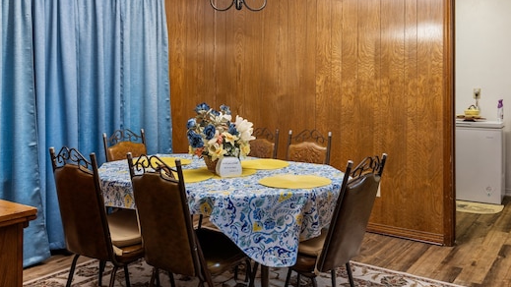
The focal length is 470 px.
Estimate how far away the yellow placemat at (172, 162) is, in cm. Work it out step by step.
Edge pixels: (158, 157), (191, 160)
Actual size ≈ 22.0 cm
Apparent size = sqrt((191 - 158)^2 + (160 - 157)^2) = 33 px
Distance from the camera = focal length * actual size / apparent size = 470 * 22.0 / 33 = 313.3 cm
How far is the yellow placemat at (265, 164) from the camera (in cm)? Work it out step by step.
Edge pixels: (241, 164), (289, 164)
Actual size ≈ 31.0 cm
Apparent size = 289 - 241 = 48 px
Distance from the camera = focal length * actual size / apparent size = 470 * 31.0 / 48 = 303.5 cm
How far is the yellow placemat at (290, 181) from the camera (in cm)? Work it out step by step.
Edge pixels: (258, 181), (331, 181)
Actual size ≈ 38.1 cm
Apparent size = 331 - 258 = 73 px
Distance from the camera = focal length * actual size / apparent size = 470 * 38.1 / 73 = 245.3 cm
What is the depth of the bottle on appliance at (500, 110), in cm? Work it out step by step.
Edge pixels: (500, 99), (500, 121)
Actual size ≈ 25.4 cm
Apparent size = 121 - 99 = 22 px
Distance from the camera = focal length * actual size / apparent size = 470 * 25.4 / 22 = 542.6 cm
